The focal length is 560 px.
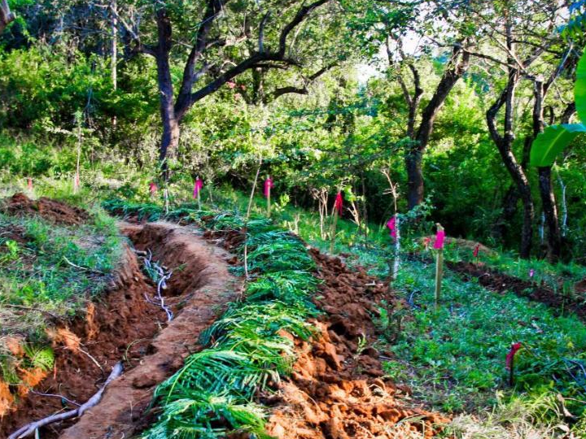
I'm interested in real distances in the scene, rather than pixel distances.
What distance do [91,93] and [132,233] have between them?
8568 millimetres

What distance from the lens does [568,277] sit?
8055 millimetres

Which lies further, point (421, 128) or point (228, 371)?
point (421, 128)

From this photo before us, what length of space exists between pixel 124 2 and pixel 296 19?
450 centimetres

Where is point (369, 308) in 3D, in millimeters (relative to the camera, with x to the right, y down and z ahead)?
(757, 867, 5398)

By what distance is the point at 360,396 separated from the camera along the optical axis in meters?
3.76

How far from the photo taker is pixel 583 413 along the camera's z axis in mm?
3559

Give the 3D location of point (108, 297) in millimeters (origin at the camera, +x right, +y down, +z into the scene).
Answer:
(-1640, 699, 5169)

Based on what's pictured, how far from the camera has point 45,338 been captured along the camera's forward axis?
13.8 ft

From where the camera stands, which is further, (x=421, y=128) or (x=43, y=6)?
(x=43, y=6)

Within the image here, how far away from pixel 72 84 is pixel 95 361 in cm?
1366

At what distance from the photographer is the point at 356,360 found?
420 centimetres

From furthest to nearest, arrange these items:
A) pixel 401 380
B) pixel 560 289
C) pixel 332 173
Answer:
1. pixel 332 173
2. pixel 560 289
3. pixel 401 380

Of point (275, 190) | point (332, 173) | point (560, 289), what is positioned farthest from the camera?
point (275, 190)

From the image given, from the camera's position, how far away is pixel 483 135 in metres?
17.5

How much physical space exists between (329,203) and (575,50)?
707cm

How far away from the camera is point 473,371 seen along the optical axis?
4.10 metres

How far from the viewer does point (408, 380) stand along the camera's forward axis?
13.5 ft

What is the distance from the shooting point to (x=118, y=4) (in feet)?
50.5

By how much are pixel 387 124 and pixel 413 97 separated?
67.2 inches

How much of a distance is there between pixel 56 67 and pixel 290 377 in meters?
15.9

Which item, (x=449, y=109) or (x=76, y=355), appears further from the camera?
(x=449, y=109)

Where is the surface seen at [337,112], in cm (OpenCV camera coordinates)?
(102, -240, 1252)
